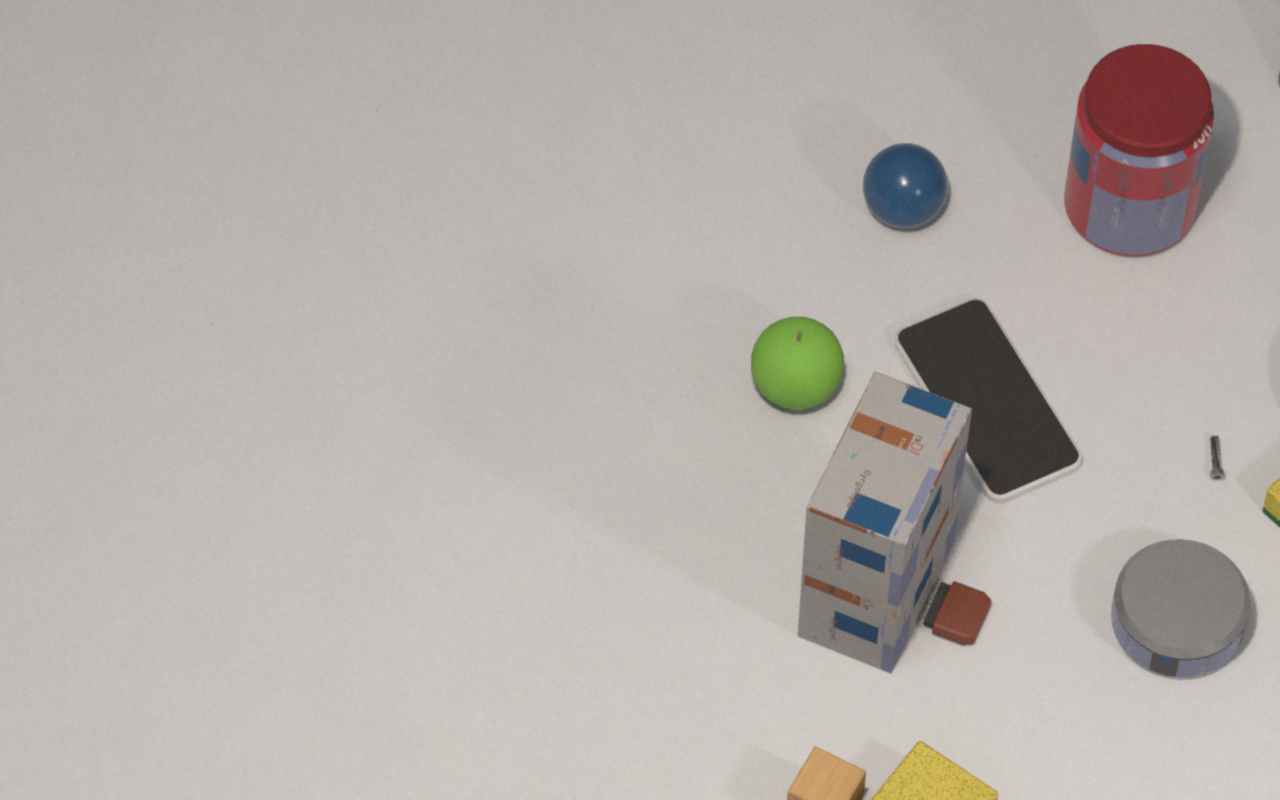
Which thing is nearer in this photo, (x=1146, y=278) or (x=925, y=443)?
(x=925, y=443)

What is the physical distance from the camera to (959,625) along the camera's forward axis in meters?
2.892

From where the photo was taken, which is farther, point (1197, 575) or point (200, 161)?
point (200, 161)

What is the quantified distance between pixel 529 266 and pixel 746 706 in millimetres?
356

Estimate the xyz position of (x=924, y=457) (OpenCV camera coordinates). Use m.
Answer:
(0.172, 0.035, 2.776)

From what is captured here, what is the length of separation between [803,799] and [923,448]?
22.8 cm

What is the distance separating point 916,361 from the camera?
9.831 ft

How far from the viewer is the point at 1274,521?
2942 millimetres

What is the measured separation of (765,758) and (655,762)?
6.9cm

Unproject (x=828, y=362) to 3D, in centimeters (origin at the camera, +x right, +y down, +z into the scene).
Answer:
(12.1, -2.4, 295.0)

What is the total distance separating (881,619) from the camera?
283.3 centimetres

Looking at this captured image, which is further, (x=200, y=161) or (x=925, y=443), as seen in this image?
(x=200, y=161)

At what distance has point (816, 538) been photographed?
9.137ft

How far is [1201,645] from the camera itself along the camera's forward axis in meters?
2.859

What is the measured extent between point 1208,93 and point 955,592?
36.5 cm

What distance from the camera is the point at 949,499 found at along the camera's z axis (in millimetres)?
2847

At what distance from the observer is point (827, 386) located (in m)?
2.954
